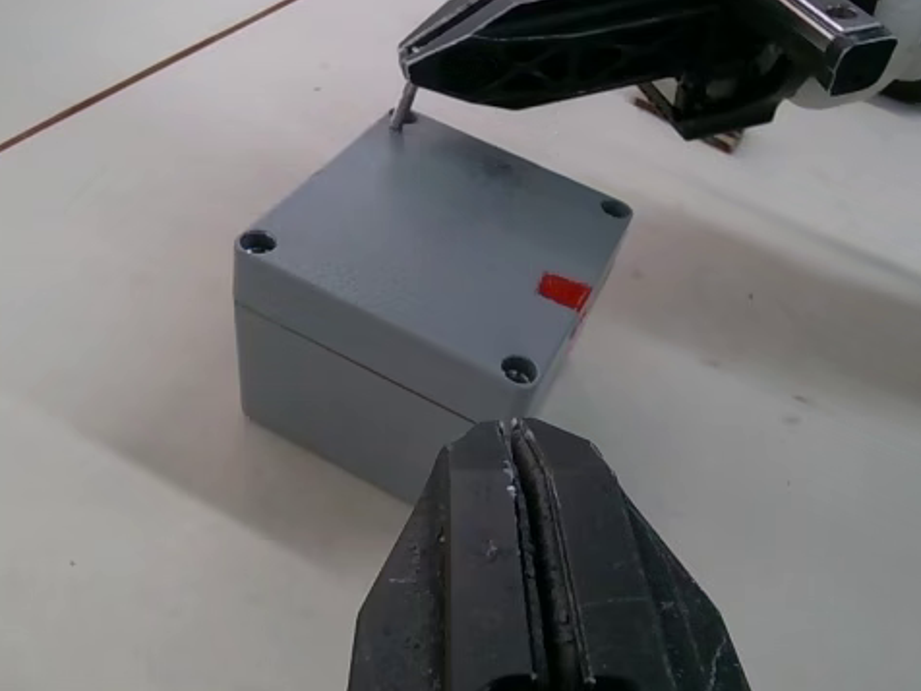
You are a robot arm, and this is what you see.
Of the two, the small metal screw and the lid, which is closest to the camera? The lid
Please work out how wide the lid is. 7.2cm
